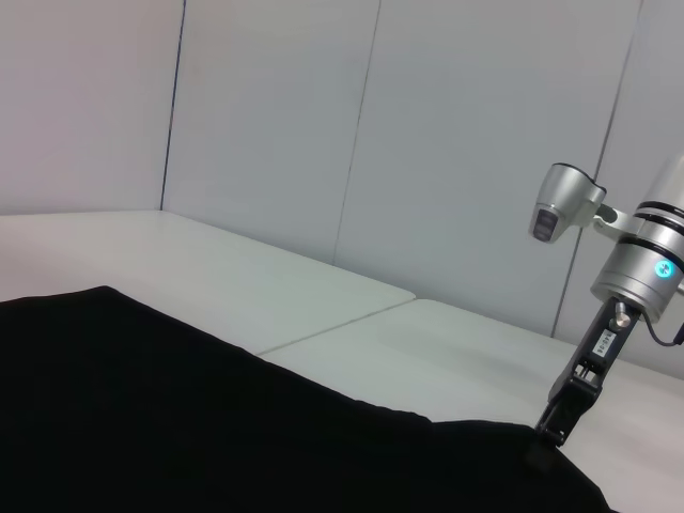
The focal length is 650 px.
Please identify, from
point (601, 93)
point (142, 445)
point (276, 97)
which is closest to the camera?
point (142, 445)

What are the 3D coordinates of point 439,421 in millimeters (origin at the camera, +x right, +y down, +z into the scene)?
(91, 141, 569)

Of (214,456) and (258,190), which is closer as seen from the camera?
(214,456)

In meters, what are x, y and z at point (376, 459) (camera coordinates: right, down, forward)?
(0.031, 0.148, 0.486)

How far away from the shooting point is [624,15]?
79.3 centimetres

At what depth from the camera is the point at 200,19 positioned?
3.612ft

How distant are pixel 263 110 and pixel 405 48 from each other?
0.26 m

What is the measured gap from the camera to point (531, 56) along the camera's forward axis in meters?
0.85

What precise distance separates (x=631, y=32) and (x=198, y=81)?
67.7cm

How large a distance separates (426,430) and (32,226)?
701 mm

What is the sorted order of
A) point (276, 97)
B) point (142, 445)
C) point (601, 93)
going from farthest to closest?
point (276, 97), point (601, 93), point (142, 445)

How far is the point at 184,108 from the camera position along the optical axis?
3.757 feet

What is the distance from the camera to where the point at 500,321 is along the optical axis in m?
0.92

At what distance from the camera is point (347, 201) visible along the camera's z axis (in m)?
1.02

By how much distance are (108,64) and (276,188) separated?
0.33m

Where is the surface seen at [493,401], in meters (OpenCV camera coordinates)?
(0.155, 0.139, 0.640)

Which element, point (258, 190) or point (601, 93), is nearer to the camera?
point (601, 93)

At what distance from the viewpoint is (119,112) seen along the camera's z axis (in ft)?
3.54

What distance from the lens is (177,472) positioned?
0.43 meters

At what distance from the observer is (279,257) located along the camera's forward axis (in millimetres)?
1048

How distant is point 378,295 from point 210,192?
396 mm

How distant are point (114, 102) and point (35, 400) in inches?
27.40

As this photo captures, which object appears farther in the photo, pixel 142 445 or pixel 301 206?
pixel 301 206
